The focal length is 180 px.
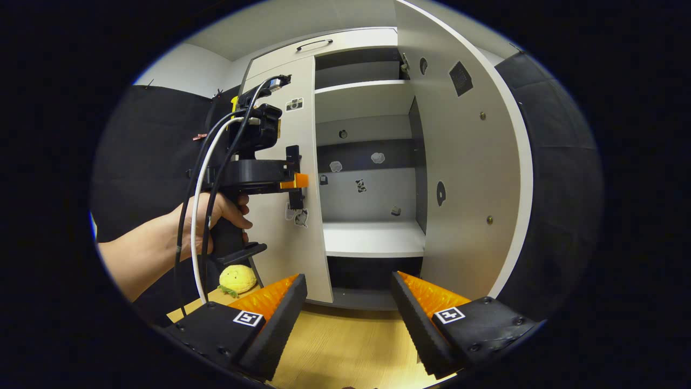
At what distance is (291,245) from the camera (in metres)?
0.390

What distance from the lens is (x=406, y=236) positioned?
0.455m

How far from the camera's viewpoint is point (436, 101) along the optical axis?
193 mm

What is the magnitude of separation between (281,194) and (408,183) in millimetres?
431

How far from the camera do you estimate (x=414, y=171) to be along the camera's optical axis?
22.61 inches

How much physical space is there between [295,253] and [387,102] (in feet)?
1.793

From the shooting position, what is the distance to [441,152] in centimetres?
22.4

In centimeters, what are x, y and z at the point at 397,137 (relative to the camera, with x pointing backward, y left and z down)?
(-56.6, -18.1, -24.8)

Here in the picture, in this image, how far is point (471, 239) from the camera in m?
0.139

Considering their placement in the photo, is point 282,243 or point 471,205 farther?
point 282,243

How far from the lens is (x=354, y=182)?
635mm

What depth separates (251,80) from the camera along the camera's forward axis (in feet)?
1.110

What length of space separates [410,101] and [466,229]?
0.468 m

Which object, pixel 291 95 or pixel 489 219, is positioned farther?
pixel 291 95

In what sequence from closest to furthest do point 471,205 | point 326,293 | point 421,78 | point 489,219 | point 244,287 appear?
point 489,219 < point 471,205 < point 421,78 < point 326,293 < point 244,287

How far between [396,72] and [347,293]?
86.5cm

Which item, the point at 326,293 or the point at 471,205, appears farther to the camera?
the point at 326,293

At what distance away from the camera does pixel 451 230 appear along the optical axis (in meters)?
0.198

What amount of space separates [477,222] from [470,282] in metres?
0.071

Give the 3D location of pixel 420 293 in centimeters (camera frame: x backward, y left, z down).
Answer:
(-9.9, -5.3, 7.8)

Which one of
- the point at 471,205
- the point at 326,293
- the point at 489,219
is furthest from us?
the point at 326,293

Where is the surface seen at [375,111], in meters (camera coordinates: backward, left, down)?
(-0.522, -0.099, -0.340)

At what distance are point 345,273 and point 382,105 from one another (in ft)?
2.189
